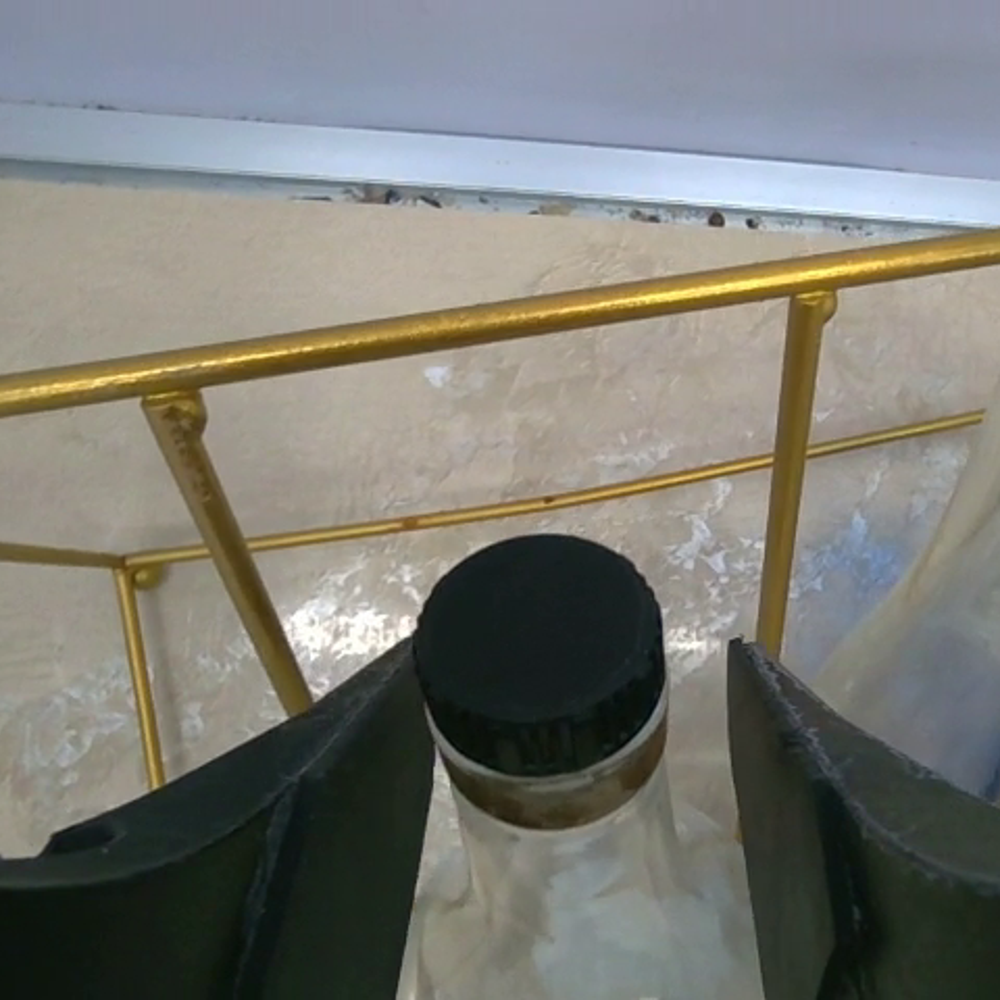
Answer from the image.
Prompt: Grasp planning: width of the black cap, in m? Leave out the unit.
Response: 0.027

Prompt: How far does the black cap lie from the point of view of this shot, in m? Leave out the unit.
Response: 0.099

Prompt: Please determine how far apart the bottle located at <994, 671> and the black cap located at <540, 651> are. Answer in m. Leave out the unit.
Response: 0.088

